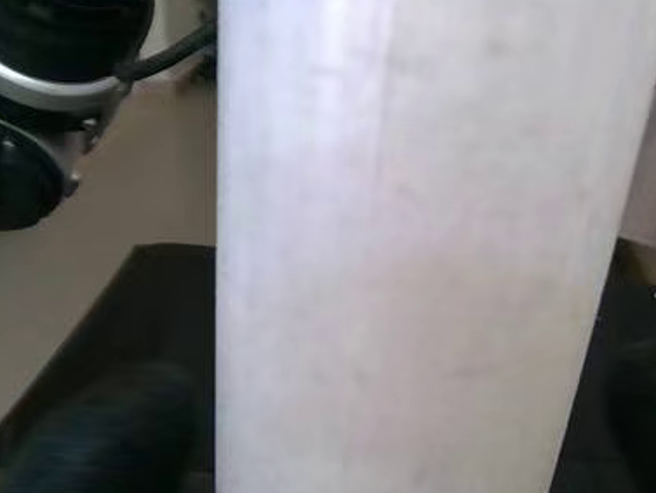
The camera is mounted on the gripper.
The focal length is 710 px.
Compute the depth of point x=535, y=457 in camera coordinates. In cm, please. Approx. 6.9 cm.
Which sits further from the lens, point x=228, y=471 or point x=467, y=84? Point x=228, y=471.
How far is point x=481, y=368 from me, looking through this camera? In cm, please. Approx. 6.2 cm.
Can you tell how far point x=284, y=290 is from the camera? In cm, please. Approx. 6.4 cm.
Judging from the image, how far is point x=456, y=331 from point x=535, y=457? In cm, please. Approx. 1.9 cm.
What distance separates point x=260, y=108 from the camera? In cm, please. Approx. 6.3 cm.
